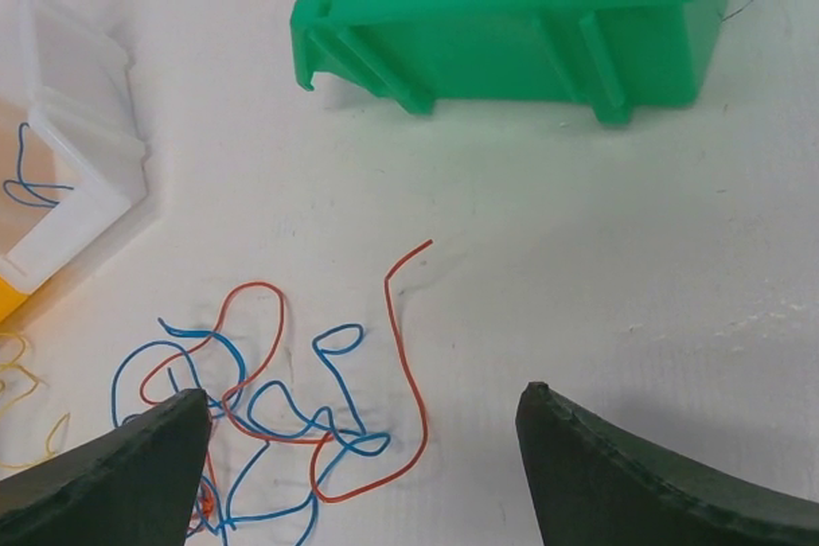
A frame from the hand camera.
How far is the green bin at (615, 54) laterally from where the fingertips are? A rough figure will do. It comes to 8 centimetres right.
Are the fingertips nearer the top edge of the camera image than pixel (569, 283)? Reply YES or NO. NO.
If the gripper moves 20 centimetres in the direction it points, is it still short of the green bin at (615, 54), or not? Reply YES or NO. NO
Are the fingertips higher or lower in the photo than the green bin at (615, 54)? In the photo, the fingertips appear lower than the green bin at (615, 54).
